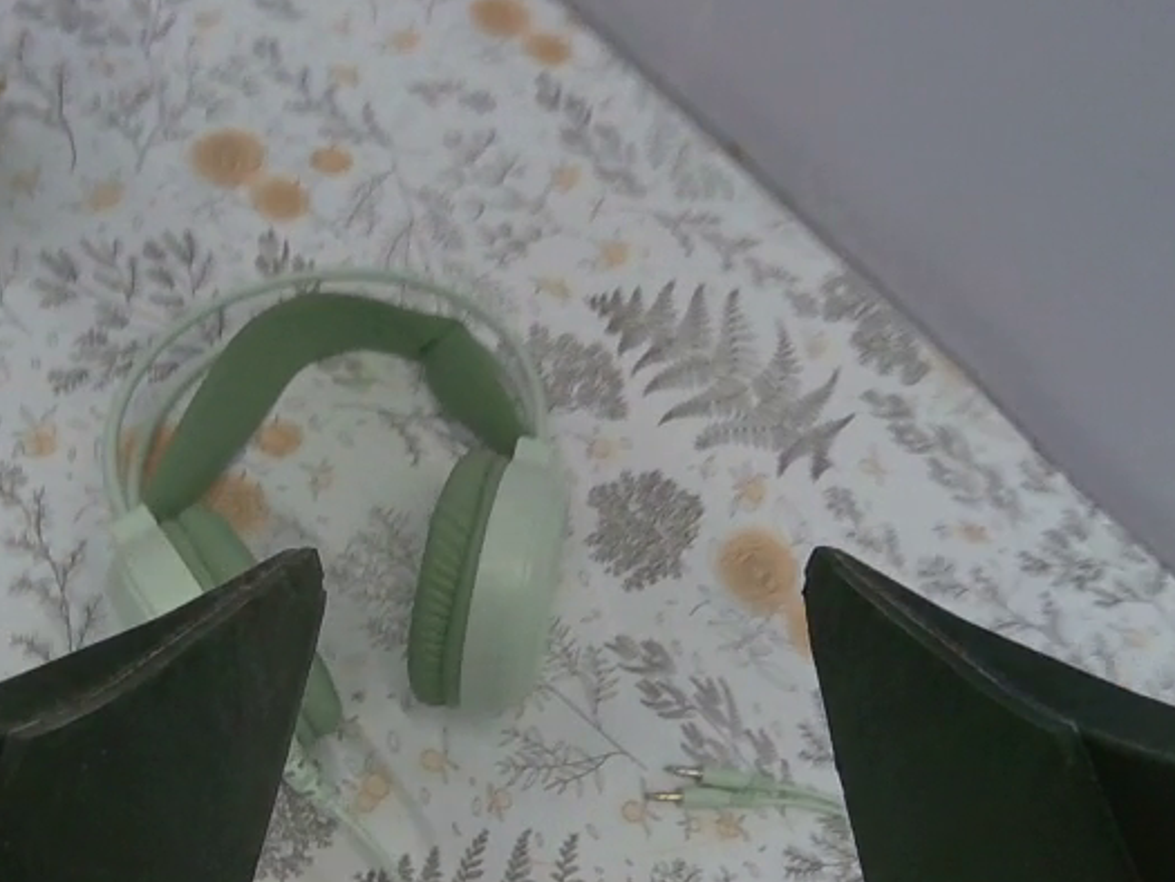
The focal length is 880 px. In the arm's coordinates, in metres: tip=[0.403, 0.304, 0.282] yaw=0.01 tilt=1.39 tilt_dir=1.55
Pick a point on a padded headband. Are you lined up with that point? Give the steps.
Padded headband: at (312, 327)
Spot straight below the gripper: (468, 798)
Offset right in the image ≈ -0.089 m
Offset up in the image ≈ 0.206 m
Image right, in the arm's axes = (cos(yaw), sin(yaw)) = (cos(0.01), sin(0.01)) = (1.000, 0.010)
Image up, in the arm's axes = (-sin(yaw), cos(yaw)) = (-0.010, 1.000)
Move = offset right × image right + offset up × image up = -0.089 × (1.000, 0.010) + 0.206 × (-0.010, 1.000) = (-0.091, 0.205) m
New position = tip + move = (0.403, 0.304) + (-0.091, 0.205) = (0.312, 0.509) m
Distance to move = √((-0.091)² + 0.205²) = 0.224 m
Lined up (within 0.02 m)? 0.224 ≥ 0.02, so no
